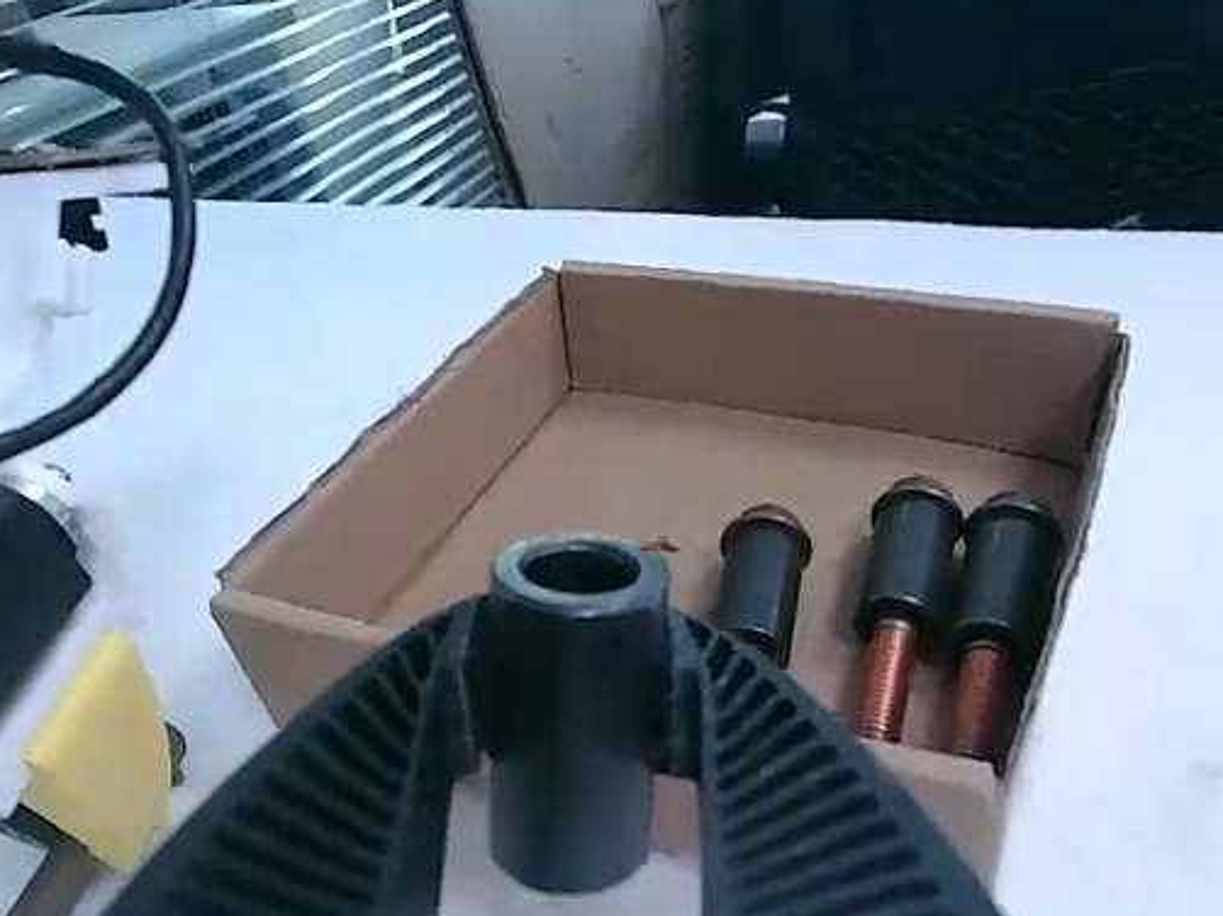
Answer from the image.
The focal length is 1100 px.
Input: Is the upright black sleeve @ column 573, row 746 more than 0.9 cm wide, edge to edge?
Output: Yes.
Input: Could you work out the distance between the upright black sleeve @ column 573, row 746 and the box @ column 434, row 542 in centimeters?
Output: It's about 16.5 cm.
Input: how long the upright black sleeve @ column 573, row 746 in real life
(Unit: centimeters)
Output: 4.1 cm or so.
